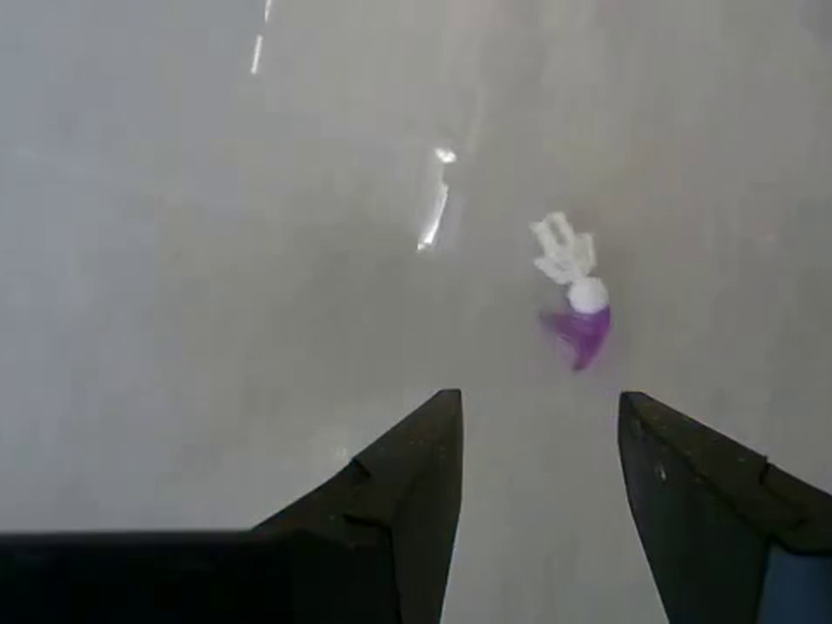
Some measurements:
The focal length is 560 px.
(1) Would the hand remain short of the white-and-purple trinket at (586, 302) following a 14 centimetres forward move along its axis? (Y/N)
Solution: N.
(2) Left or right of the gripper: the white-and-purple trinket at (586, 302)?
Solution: Right.
